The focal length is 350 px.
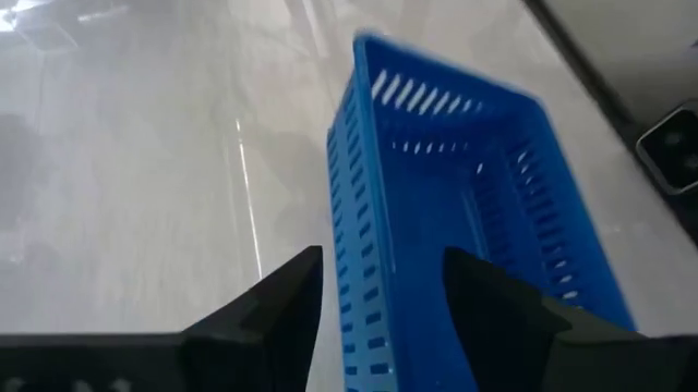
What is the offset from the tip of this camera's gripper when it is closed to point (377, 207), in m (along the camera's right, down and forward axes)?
(0.000, -0.016, 0.024)

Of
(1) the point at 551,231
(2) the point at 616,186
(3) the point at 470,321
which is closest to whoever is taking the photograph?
(3) the point at 470,321

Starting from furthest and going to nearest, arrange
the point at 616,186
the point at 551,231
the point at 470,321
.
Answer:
the point at 616,186, the point at 551,231, the point at 470,321

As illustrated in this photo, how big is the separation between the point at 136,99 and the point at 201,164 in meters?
0.10

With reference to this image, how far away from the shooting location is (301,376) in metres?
0.08

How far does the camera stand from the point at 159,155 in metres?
0.28

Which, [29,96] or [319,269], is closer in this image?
[319,269]

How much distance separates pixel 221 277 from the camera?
234mm

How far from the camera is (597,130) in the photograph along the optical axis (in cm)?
27.9

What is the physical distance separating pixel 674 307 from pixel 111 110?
0.44 metres

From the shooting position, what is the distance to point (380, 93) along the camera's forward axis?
18.8cm

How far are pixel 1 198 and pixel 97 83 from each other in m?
0.12

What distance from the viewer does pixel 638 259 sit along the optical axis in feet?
0.78

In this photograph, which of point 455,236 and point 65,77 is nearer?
point 455,236

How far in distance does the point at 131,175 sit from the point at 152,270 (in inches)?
3.28

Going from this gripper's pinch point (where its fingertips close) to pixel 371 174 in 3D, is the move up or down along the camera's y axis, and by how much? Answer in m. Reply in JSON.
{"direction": "up", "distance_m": 0.029}

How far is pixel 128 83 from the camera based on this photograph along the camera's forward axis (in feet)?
1.03

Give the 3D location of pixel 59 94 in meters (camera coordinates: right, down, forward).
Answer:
(-0.259, -0.093, 0.310)

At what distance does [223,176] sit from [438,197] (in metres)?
0.16

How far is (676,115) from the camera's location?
20.3cm

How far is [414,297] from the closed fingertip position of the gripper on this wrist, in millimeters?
88

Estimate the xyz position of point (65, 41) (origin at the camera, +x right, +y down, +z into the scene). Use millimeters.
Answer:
(-277, -153, 338)

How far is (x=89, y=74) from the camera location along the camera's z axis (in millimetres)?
319

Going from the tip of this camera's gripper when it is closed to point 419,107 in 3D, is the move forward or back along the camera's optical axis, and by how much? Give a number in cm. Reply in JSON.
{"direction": "forward", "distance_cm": 9.1}

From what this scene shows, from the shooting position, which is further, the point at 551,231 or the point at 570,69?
the point at 570,69

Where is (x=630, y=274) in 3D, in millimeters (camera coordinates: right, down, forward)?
(186, 50, 232)

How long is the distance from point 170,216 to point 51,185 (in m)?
0.10
